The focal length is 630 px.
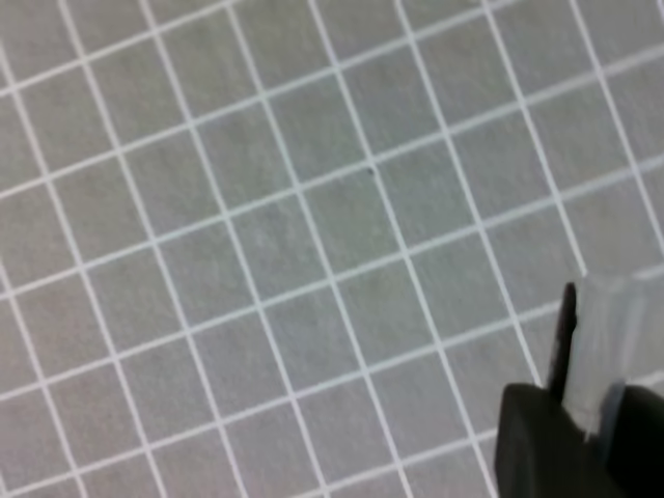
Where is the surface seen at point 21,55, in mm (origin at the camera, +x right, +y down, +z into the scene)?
(-147, -104, 313)

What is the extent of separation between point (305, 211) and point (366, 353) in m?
0.076

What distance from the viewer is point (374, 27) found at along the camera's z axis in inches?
11.78

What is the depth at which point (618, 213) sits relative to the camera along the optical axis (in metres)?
0.297

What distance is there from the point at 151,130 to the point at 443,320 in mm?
170

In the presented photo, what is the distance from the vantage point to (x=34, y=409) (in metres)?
0.326

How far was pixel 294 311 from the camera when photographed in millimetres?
312

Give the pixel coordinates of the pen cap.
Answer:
(602,353)

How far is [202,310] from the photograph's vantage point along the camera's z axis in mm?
316

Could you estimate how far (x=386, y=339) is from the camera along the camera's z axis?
12.22 inches

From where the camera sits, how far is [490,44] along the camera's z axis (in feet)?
0.970

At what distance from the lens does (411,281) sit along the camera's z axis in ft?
1.007

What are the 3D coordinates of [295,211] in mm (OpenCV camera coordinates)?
(-13, -27, 308)

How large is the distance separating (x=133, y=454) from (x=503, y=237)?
0.214 meters

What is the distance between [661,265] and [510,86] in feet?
0.357
